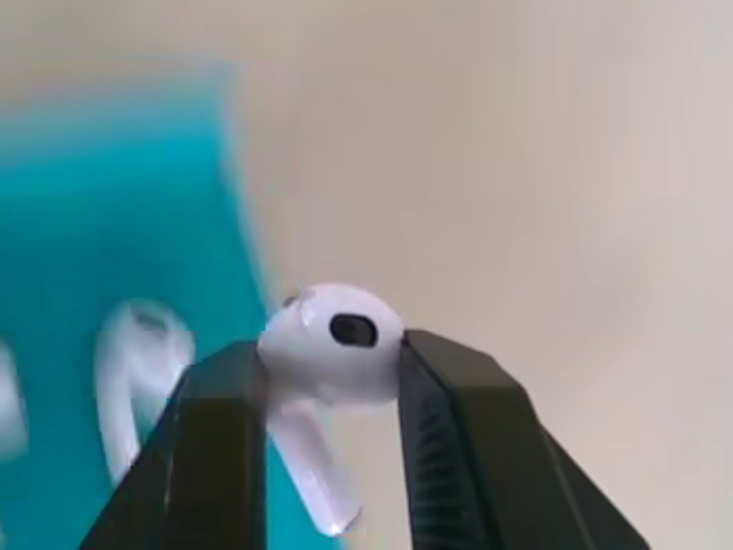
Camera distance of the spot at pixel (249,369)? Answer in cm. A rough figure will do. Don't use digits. nine centimetres
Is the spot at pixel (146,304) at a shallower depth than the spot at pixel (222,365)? no
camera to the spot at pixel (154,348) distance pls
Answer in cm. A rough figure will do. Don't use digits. sixteen centimetres
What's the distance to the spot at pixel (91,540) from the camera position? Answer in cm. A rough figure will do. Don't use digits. six centimetres
